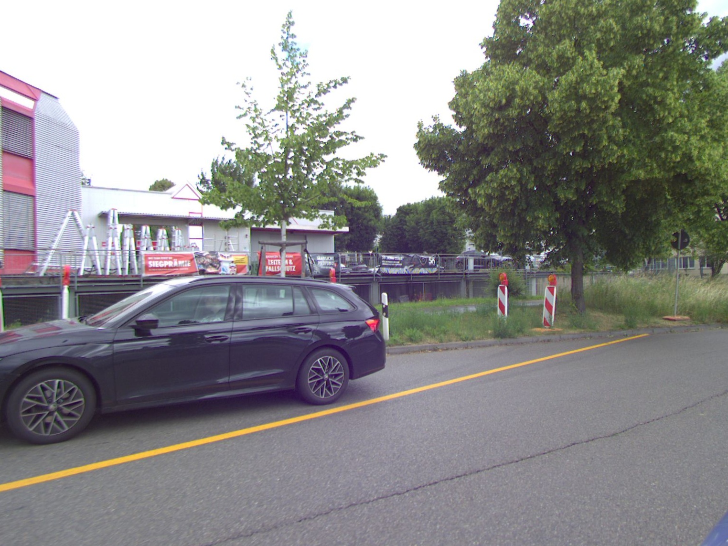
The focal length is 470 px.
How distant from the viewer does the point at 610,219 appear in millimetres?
15052

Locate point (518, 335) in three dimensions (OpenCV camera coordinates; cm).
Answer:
(357, 138, 1093)

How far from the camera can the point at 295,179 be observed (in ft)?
29.9

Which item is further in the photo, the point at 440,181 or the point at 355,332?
the point at 440,181

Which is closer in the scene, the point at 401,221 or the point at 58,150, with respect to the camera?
the point at 58,150

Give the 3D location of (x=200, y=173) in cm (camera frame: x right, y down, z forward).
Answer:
(-2073, -1222, 6029)

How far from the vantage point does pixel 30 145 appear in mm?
17461

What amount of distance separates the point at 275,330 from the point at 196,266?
1373 centimetres

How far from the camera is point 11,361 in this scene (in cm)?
427

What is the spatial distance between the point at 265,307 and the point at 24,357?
2.28 m

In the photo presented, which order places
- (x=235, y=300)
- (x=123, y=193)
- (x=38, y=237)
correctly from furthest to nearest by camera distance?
(x=123, y=193), (x=38, y=237), (x=235, y=300)

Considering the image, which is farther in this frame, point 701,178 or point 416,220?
point 416,220

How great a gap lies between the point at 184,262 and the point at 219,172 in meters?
8.89

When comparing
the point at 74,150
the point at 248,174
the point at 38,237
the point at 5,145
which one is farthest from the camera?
the point at 74,150

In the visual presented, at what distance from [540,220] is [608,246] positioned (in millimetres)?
6087

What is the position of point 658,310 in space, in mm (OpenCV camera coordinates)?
(10211, 1253, 16380)

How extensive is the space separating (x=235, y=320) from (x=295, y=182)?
5611 mm

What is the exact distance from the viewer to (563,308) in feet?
50.0

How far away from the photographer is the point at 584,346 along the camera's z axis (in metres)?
10.2

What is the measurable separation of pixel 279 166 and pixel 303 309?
4464mm

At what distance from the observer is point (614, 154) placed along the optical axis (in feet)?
37.2

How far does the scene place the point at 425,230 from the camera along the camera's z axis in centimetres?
6691

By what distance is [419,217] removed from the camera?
7290 centimetres
